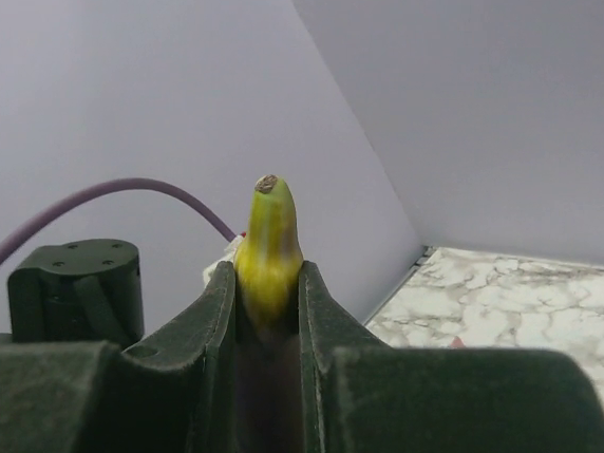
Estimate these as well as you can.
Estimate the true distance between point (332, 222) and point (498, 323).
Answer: I'd say 0.341 meters.
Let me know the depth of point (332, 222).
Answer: About 0.826 meters from the camera.
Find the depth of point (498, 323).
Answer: Its depth is about 0.658 meters.
